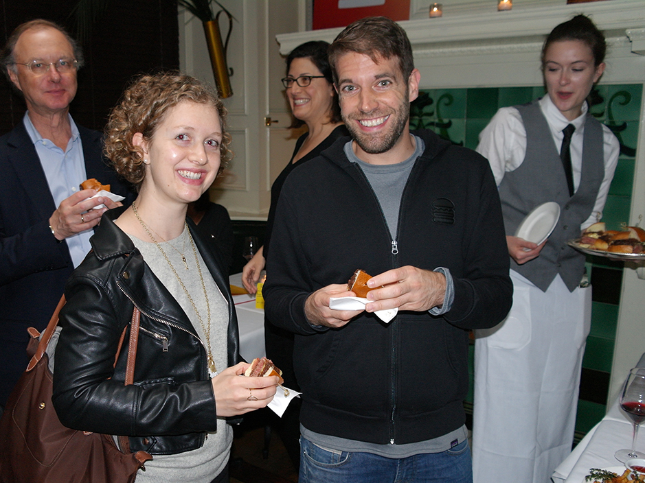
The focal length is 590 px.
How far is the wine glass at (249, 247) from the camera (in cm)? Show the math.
Opposite edges: (251, 236), (248, 261)
True size ≈ 14.2 cm
Size in the image = √((251 − 248)² + (261 − 236)²) = 25 px
Depth = focal length × true size / size in the image = 590 × 14.2 / 25 = 335.1 cm
